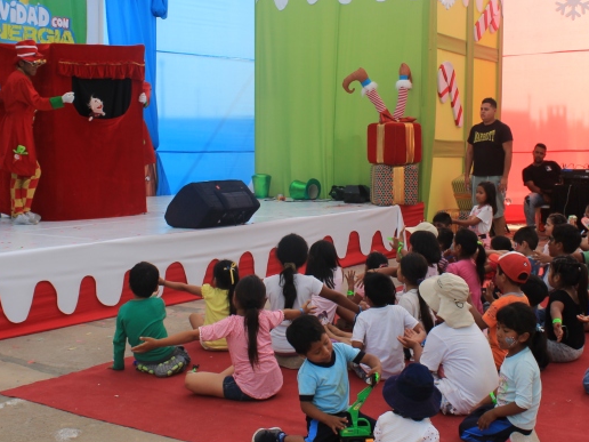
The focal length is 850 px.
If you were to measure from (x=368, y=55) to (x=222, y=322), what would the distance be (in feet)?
18.7

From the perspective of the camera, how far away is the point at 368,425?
3.02 meters

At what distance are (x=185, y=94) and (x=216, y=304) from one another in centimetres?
547

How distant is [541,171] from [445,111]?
5.66 feet

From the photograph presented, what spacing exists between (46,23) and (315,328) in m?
6.02

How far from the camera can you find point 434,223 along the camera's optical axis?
5907mm

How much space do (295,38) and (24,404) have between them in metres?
6.22

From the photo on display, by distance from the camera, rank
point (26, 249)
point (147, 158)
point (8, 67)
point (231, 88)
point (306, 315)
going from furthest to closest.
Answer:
point (231, 88), point (147, 158), point (8, 67), point (26, 249), point (306, 315)

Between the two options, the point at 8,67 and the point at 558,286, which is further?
the point at 8,67

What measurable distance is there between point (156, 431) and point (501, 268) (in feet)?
5.67

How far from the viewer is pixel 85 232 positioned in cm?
577

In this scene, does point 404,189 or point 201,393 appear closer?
point 201,393

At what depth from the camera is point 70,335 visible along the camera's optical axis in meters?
4.99

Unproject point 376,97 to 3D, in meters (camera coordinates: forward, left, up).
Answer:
(8.36, -0.81, 1.22)

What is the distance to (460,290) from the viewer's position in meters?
3.36

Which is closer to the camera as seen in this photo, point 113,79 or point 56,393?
point 56,393

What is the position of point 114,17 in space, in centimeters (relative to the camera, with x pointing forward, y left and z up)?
(866, 183, 207)

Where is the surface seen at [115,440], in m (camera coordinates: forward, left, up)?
(3.26, 0.66, -0.81)

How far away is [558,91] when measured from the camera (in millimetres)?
10517

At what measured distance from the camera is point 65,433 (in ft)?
10.9

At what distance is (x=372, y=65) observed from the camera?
878 centimetres

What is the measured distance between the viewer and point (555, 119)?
34.6 feet

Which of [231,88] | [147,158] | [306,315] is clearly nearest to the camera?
[306,315]
